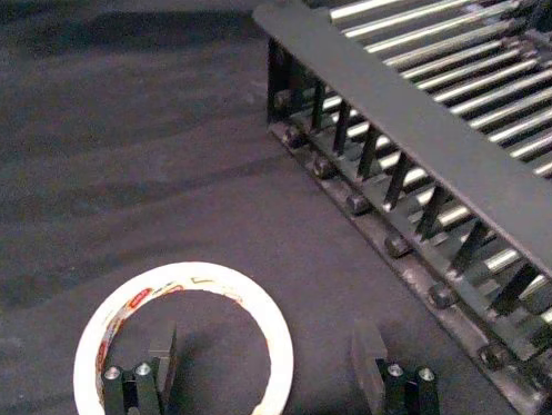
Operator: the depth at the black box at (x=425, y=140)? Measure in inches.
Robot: That's 6.3 in.
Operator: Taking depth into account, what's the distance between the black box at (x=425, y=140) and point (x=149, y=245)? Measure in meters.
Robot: That's roughly 0.148 m.
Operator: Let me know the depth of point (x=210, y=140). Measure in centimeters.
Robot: Looks like 29.0 cm.
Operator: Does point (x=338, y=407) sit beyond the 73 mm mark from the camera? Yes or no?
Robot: Yes
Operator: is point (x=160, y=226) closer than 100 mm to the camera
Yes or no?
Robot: No
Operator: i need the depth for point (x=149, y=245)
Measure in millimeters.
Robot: Close to 232 mm.
